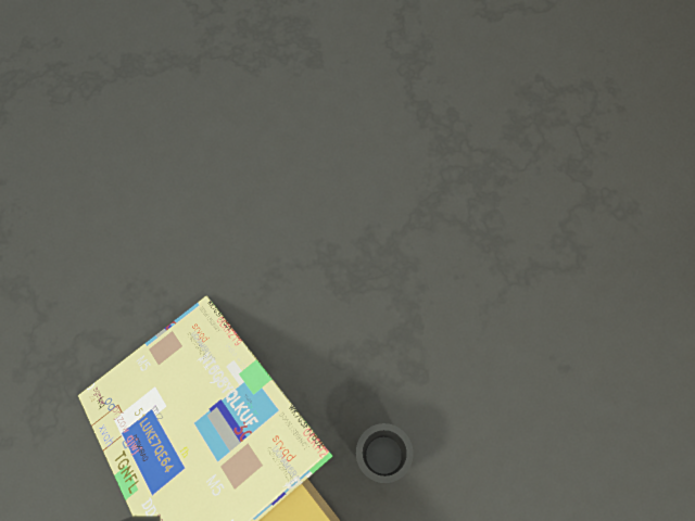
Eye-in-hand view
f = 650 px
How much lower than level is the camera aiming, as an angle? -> 71 degrees
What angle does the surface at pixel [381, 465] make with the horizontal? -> 1 degree
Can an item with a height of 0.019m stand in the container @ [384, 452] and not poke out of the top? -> Yes
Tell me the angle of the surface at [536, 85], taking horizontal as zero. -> 0 degrees
